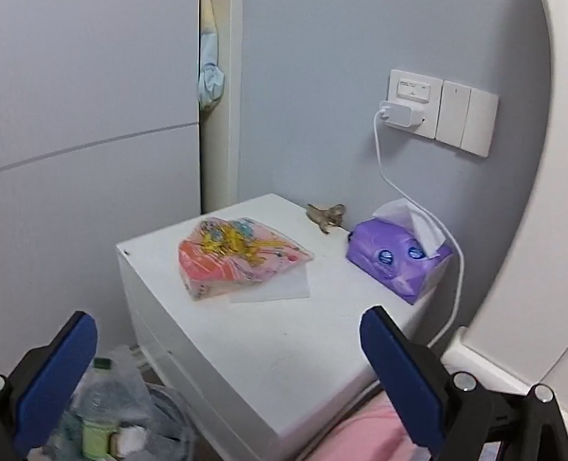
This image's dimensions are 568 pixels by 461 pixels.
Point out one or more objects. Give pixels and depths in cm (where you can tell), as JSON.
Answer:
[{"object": "pink-and-yellow snack wrapper", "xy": [238, 255], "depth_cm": 41.8}, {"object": "white paper sheet", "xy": [278, 288], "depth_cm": 42.1}, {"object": "charger cable", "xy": [461, 262]}, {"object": "purple tissue pack", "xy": [396, 259], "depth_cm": 41.5}]

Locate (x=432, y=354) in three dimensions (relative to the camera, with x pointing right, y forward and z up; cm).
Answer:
(4.5, 8.7, -3.6)

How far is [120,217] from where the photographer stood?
0.595 m

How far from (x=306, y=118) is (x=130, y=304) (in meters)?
0.455

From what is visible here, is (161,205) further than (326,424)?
Yes

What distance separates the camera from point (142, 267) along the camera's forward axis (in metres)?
0.428

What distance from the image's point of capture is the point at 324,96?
20.52 inches

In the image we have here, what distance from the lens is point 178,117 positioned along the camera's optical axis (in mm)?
606

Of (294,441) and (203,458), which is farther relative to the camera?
(203,458)

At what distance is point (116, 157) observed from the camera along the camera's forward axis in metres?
0.540

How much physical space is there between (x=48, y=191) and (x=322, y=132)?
1.601ft

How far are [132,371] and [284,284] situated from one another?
0.962 feet

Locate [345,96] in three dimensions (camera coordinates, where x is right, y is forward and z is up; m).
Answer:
(0.105, 0.495, 0.213)

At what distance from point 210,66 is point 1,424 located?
67.2 cm

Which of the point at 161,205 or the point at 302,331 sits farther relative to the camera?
the point at 161,205

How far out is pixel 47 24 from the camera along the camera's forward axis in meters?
0.339

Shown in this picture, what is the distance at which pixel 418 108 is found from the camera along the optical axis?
0.413 metres

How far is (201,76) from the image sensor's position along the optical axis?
60.0 centimetres
